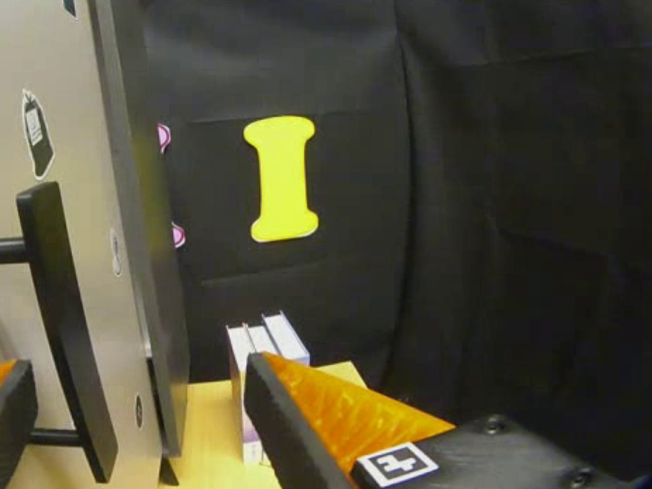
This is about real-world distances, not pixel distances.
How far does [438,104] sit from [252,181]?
0.553m

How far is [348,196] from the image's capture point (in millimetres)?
1275

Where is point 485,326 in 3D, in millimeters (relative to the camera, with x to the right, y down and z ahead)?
(446, 256, 1184)

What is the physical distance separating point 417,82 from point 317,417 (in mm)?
1243

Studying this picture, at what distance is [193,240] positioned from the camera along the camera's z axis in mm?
1159

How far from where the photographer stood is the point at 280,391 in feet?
0.435

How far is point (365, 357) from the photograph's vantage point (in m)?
1.449

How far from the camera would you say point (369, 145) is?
1260 millimetres

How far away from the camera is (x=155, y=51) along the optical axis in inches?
39.02

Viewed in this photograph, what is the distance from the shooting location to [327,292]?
133.2 centimetres

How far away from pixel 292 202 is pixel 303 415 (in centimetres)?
112.0

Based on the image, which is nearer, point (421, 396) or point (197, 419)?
point (197, 419)

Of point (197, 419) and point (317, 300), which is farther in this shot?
point (317, 300)

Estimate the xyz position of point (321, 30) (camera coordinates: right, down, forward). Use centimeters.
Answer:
(2.8, -64.4, 113.3)

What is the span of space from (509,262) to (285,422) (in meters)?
1.092

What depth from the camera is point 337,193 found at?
1262mm
